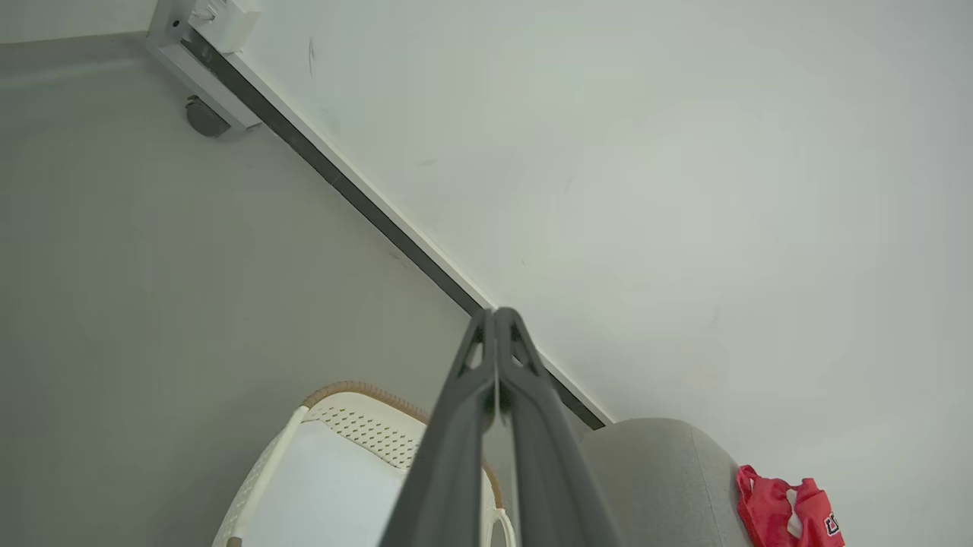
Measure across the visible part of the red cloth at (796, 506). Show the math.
Physical size ≈ 12.9 cm
Endpoints: (738, 506), (830, 506)
Apparent size = 830 − 738 = 92 px
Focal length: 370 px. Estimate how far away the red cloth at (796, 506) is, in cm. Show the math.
Depth = focal length × physical size / apparent size = 370 × 12.9 / 92 = 51.9 cm
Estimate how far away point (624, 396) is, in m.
0.943
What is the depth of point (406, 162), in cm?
71.0
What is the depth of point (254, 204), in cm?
60.8
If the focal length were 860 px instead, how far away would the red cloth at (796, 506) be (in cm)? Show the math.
Depth = focal length × physical size / apparent size = 860 × 12.9 / 92 = 120.6 cm
